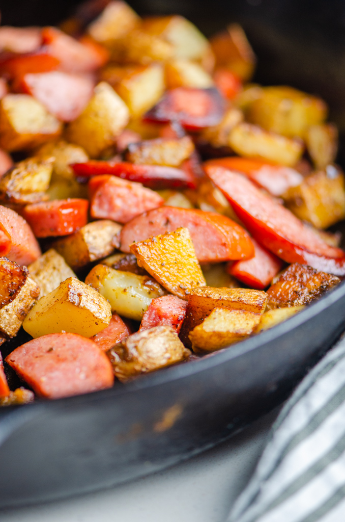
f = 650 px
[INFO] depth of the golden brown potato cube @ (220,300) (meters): 0.182
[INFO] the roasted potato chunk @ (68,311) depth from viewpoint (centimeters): 17.9
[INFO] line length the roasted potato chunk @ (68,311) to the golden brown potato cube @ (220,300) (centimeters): 4.2
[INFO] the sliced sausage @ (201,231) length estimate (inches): 1.5
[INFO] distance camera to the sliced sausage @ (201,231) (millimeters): 199
